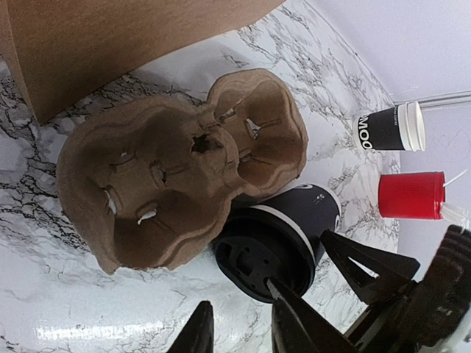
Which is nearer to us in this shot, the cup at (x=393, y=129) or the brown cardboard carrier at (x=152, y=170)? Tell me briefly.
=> The brown cardboard carrier is closer.
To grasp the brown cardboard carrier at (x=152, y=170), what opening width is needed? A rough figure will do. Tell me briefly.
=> About 10 cm across.
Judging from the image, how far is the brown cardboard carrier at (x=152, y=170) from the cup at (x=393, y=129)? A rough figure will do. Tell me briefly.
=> Roughly 37 cm in a straight line.
